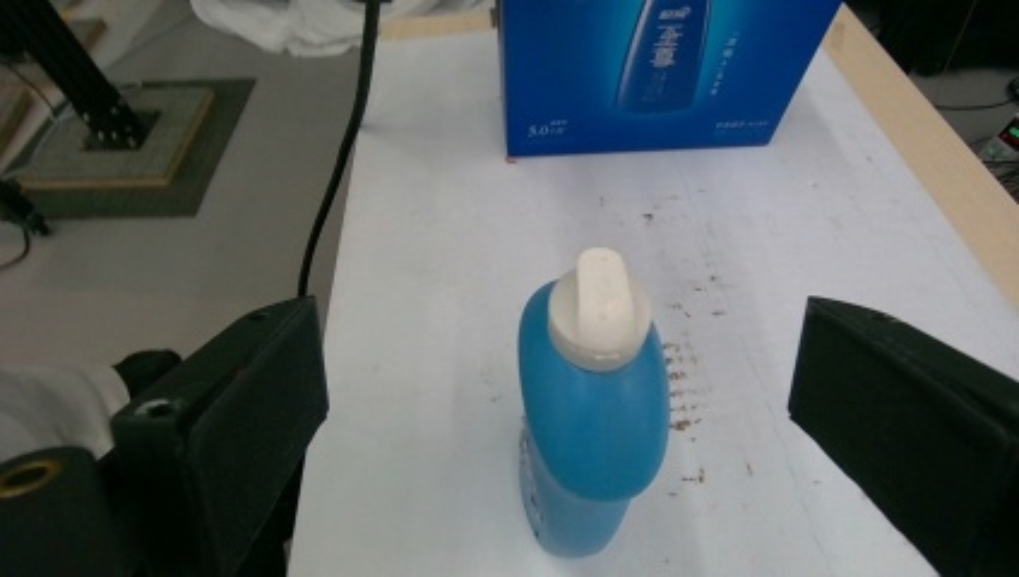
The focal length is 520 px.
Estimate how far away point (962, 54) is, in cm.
161.1
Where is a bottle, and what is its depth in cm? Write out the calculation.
Position in the image: (590, 347)
Edges: (525, 402), (666, 402)
Span in the image = 666 - 525 = 141 px
True span ≈ 4.7 cm
Distance = focal length · true span / span in the image = 520 · 4.7 / 141 = 17.3 cm
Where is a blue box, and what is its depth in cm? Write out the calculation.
Position in the image: (638, 75)
Edges: (503, 78), (801, 78)
Span in the image = 801 - 503 = 298 px
True span ≈ 24.4 cm
Distance = focal length · true span / span in the image = 520 · 24.4 / 298 = 42.6 cm
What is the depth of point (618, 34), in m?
0.39
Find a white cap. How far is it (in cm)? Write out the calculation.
Position in the image: (599, 304)
Edges: (562, 276), (635, 350)
Span in the image = √((635 - 562)² + (350 - 276)²) = 104 px
True span ≈ 3.2 cm
Distance = focal length · true span / span in the image = 520 · 3.2 / 104 = 16.0 cm
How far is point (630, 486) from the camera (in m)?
0.17
